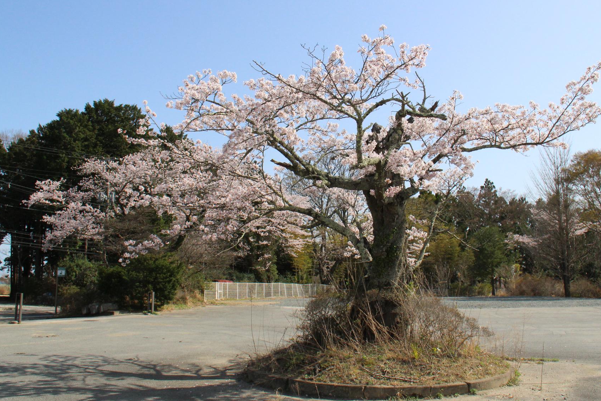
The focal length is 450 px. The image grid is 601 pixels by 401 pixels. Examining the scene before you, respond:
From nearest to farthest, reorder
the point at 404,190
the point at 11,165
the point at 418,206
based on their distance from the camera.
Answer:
the point at 404,190
the point at 418,206
the point at 11,165

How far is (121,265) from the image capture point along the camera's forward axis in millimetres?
22976

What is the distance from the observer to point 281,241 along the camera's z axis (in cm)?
3408

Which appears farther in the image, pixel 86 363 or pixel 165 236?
pixel 165 236

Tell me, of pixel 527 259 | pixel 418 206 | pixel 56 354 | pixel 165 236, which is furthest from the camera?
pixel 527 259

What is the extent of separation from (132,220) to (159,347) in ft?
46.6

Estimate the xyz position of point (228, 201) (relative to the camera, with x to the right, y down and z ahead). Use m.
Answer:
(-1.92, 0.02, 12.09)

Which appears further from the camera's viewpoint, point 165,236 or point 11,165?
point 11,165

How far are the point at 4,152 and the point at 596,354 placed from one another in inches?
1701

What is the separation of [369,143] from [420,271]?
2.75 meters

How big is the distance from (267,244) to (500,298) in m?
16.4

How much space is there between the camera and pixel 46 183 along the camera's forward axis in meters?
27.0

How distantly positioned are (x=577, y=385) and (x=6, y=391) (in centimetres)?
770

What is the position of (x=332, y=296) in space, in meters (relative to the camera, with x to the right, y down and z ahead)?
(0.51, 1.56, 7.34)

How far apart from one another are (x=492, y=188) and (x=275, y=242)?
35.8 meters

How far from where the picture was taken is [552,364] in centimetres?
778

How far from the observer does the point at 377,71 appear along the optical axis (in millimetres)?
8133

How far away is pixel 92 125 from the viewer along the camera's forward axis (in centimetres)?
3616

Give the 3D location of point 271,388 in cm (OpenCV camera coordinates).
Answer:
(-41, 266, 642)

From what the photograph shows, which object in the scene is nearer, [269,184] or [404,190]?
[404,190]

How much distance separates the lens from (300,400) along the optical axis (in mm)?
5717

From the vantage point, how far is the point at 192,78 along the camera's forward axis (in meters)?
9.05

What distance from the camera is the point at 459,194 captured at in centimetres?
1151
